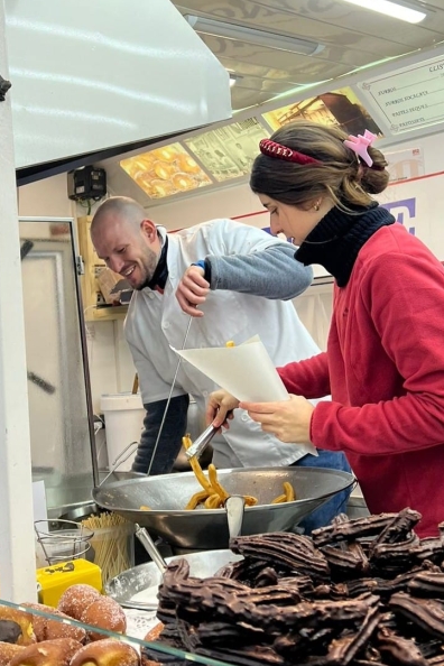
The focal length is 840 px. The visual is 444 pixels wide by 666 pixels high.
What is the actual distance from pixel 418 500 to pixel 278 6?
2413 mm

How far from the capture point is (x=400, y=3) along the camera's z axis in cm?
335

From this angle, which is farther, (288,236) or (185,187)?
(185,187)

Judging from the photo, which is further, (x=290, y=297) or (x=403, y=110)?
(x=403, y=110)

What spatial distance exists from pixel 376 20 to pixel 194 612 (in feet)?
10.9

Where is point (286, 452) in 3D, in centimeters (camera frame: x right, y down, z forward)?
(19, 35, 250)

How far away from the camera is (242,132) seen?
16.1 ft

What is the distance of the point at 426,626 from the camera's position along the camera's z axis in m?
0.58

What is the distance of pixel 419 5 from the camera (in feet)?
11.1

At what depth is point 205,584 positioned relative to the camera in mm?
677

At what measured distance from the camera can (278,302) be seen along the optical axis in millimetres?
2603

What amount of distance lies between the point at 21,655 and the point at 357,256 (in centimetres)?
101

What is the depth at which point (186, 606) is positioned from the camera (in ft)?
2.19

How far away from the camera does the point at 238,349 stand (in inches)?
60.6

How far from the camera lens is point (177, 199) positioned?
5.62m

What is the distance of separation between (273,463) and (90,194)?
374 centimetres

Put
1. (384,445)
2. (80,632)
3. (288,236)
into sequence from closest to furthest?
(80,632)
(384,445)
(288,236)

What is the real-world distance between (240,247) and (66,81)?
741 millimetres

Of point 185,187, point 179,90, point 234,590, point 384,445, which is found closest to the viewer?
point 234,590

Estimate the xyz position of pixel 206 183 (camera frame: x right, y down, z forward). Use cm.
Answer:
(-9, -95, 529)

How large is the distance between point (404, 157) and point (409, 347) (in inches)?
118

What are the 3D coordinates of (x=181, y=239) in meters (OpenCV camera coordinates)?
(-0.13, -0.31, 2.74)

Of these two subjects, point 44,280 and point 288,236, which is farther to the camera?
point 44,280
